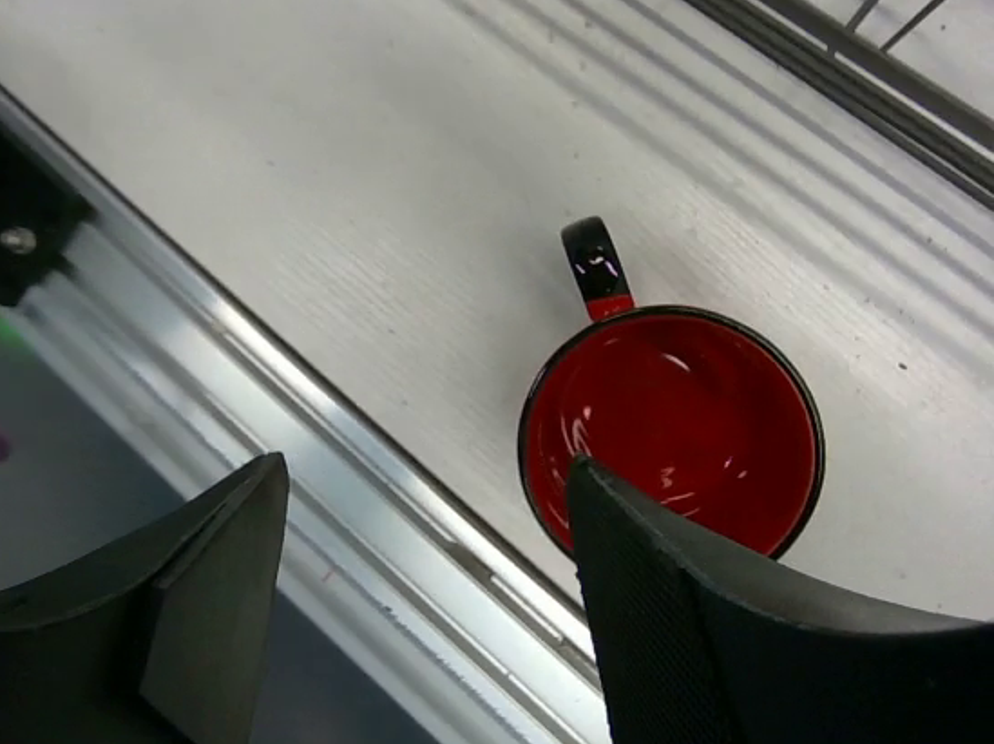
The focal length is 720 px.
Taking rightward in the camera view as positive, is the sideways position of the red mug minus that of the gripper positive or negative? Positive.
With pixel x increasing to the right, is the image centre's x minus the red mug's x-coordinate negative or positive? Negative.
